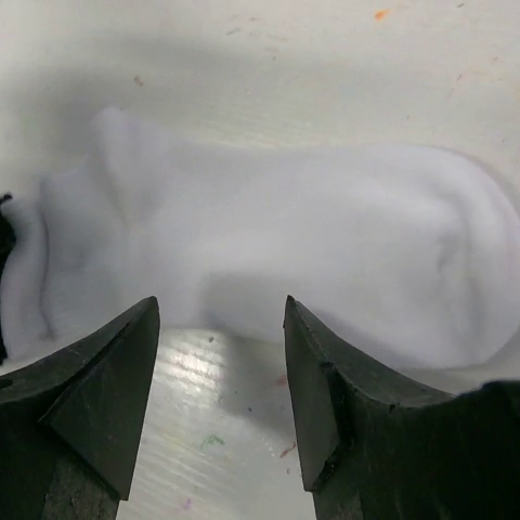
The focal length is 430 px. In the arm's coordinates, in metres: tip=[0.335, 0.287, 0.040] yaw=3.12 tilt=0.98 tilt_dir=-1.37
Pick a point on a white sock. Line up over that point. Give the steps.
White sock: pixel (398, 243)
Spot straight below the gripper: (245, 307)
Error right in the picture ≈ 0.060 m
Error up in the picture ≈ 0.024 m
Picture right, in the arm's axes = (cos(yaw), sin(yaw)) = (cos(3.12), sin(3.12)) = (-1.000, 0.022)
Picture up, in the arm's axes = (-sin(yaw), cos(yaw)) = (-0.022, -1.000)
Move = error right × picture right + error up × picture up = 0.060 × (-1.000, 0.022) + 0.024 × (-0.022, -1.000) = (-0.061, -0.023) m
Goal = tip + move = (0.335, 0.287) + (-0.061, -0.023) = (0.274, 0.264) m
Distance to move = √((-0.061)² + (-0.023)²) = 0.065 m
Lined up before moving (within 0.02 m)? 0.065 ≥ 0.02, so no
